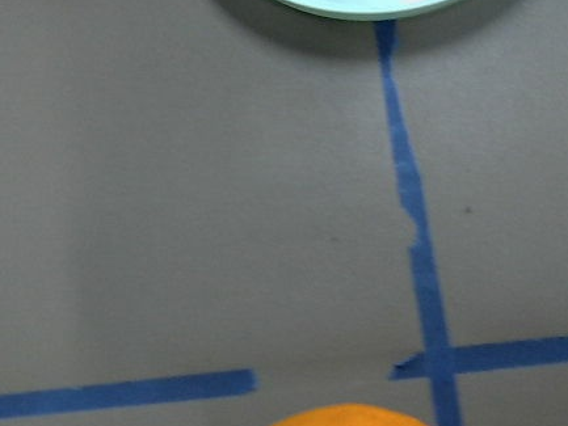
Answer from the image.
I'd like the distance from the camera to the point at [276, 125].

265 mm

How far is the point at [276, 125] from the point at [148, 289]?

89 mm

The point at [230, 55] farther than the point at [419, 317] by?

38 mm

Between the point at [57, 368] and the point at [365, 382], what's the distance?

128 mm

Measure the straight-line distance from the point at [419, 317] to the point at [41, 351].

157 mm

Give me the range from the camera to the point at [41, 351].

257 mm

